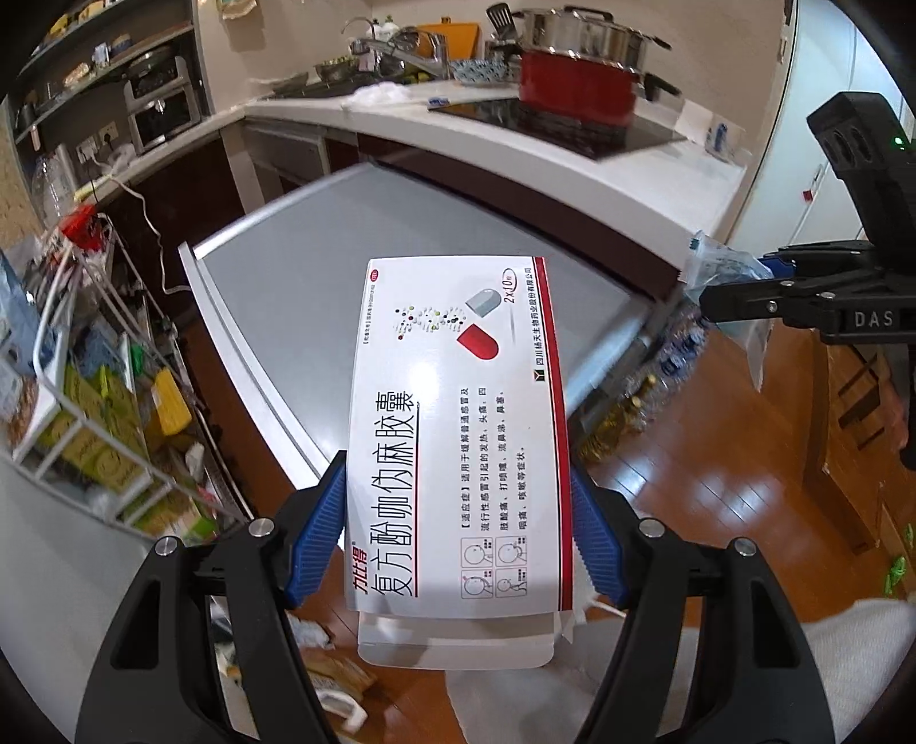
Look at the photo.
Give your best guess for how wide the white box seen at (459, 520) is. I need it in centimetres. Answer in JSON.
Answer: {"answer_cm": 6.7}
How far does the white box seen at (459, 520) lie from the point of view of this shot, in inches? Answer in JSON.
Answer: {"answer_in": 3.7}
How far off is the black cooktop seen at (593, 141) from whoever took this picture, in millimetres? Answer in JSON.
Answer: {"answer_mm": 365}
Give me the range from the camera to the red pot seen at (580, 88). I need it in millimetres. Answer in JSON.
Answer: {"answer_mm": 348}
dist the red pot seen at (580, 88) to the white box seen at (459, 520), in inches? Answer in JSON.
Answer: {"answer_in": 21.2}
